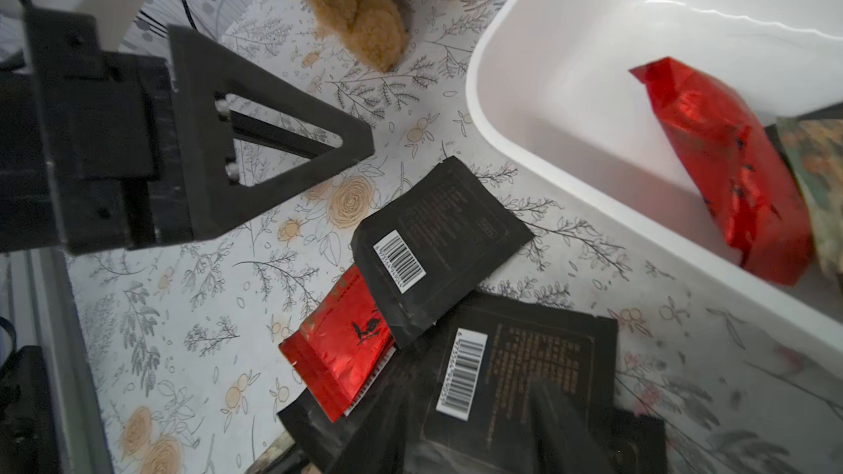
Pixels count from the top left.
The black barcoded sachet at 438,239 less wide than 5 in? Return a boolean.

true

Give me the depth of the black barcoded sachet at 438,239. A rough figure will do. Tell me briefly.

The camera is separated from the black barcoded sachet at 438,239 by 7 in.

